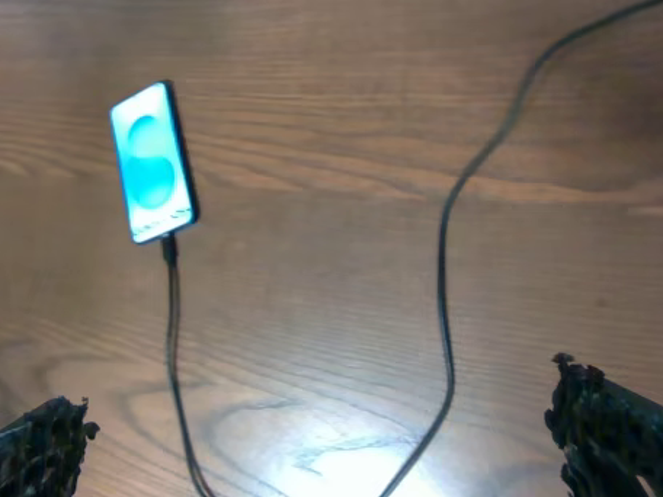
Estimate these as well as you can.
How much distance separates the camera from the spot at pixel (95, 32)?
Depth: 51.4 cm.

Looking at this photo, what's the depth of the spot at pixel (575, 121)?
About 36.0 cm from the camera.

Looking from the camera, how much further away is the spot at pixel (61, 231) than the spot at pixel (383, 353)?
Something like 11.4 cm.

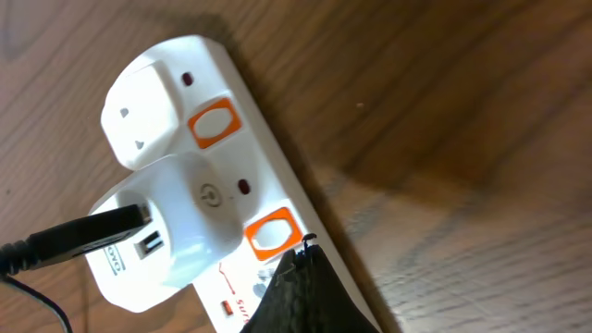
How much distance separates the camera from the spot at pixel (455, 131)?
Depth: 11.4 cm.

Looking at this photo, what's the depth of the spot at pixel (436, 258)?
About 12.1 cm from the camera.

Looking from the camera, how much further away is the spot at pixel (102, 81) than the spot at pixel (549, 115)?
Something like 9.3 cm.

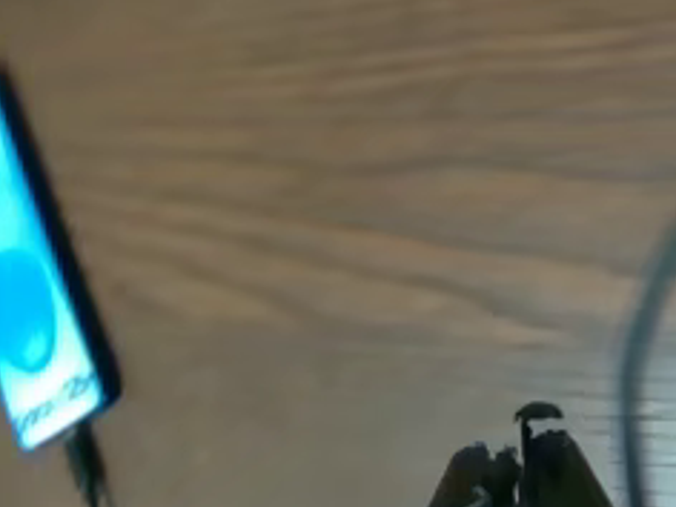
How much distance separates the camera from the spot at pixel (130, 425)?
Depth: 40.1 cm.

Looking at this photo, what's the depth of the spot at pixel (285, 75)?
About 32.0 cm from the camera.

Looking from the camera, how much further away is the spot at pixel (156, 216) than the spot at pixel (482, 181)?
Something like 9.9 cm.

